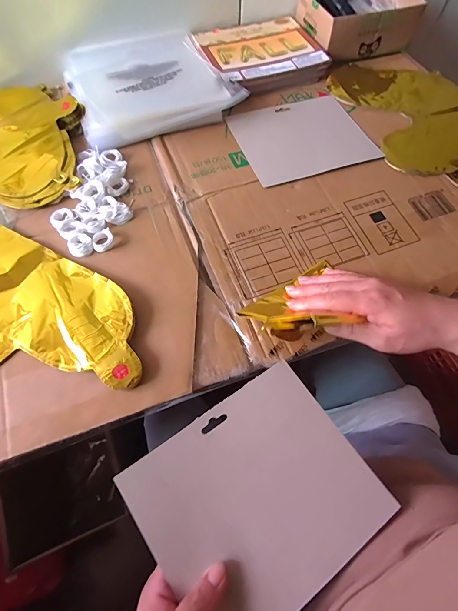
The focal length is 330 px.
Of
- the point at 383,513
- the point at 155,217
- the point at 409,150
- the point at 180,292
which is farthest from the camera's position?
the point at 409,150

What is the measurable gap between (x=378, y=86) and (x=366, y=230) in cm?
32.9

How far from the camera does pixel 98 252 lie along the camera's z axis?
0.406 metres

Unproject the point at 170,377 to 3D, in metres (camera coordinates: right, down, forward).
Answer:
(-0.060, 0.075, 0.343)

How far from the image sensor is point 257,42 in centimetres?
59.1

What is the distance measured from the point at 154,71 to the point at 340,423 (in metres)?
0.637

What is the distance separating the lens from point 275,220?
440mm

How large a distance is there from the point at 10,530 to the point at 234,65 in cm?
96.8

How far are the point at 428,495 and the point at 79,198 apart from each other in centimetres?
52.2

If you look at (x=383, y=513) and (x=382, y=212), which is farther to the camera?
(x=382, y=212)

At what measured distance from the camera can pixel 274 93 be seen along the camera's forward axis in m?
0.565

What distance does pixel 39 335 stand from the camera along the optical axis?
0.356m

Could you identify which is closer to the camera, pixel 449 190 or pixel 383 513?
pixel 383 513

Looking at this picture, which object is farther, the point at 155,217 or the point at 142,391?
the point at 155,217

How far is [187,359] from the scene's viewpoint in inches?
13.96

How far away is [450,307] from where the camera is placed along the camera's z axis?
0.309 metres

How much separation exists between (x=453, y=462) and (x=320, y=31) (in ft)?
2.336

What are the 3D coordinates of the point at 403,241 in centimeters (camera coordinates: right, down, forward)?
(22.8, -8.3, 43.3)

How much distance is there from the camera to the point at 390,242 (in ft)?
1.420

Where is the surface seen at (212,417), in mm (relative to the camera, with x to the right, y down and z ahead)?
(-16, 108, 321)

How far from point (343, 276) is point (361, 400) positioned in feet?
0.835

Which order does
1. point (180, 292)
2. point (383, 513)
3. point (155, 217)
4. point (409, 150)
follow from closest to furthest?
1. point (383, 513)
2. point (180, 292)
3. point (155, 217)
4. point (409, 150)

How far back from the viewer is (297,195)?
1.507 ft
